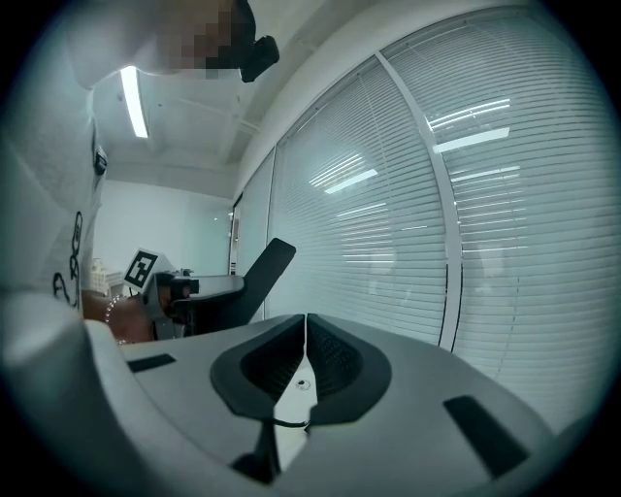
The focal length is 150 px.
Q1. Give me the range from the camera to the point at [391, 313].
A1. 40 cm

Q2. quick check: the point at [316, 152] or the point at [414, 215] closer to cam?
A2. The point at [414, 215]

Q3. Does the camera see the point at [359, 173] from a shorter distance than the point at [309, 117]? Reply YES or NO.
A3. YES

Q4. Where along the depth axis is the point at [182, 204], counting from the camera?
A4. 211 cm

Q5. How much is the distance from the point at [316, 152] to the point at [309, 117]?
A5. 43 cm

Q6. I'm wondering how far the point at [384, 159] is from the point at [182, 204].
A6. 311 cm

